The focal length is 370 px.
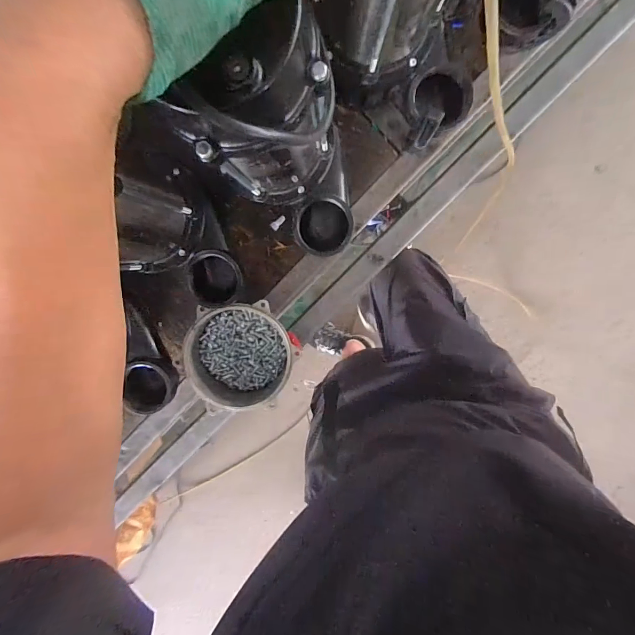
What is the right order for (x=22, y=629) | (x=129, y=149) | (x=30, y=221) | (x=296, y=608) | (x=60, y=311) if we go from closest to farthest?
(x=30, y=221)
(x=60, y=311)
(x=22, y=629)
(x=296, y=608)
(x=129, y=149)

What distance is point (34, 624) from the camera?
0.186 meters

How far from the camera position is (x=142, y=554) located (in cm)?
144.5

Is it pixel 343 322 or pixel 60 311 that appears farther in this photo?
pixel 343 322

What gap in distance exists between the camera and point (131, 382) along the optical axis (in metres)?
0.529

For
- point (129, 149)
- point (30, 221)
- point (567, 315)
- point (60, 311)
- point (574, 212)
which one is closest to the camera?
point (30, 221)

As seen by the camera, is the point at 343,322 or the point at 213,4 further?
the point at 343,322

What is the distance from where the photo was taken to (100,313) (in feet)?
0.592

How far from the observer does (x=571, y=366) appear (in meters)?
1.565

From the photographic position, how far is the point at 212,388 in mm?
567

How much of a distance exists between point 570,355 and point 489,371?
4.397ft

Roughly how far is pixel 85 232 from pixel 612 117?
5.031 ft

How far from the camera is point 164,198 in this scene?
0.388m

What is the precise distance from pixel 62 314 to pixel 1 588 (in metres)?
0.144

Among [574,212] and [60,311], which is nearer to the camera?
[60,311]

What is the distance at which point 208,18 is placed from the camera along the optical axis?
0.488ft

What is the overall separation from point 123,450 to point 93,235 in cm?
57.3

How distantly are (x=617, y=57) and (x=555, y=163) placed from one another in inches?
12.36

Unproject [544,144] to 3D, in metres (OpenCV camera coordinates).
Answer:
(0.790, -0.601, 1.270)

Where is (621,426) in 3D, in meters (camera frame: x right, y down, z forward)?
(1.230, 0.442, 1.478)

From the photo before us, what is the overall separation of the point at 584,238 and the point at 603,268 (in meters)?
0.130

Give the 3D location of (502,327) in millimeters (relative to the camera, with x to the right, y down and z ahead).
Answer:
(832, 44, 1638)

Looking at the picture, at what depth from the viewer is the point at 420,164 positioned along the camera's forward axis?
53.3 centimetres
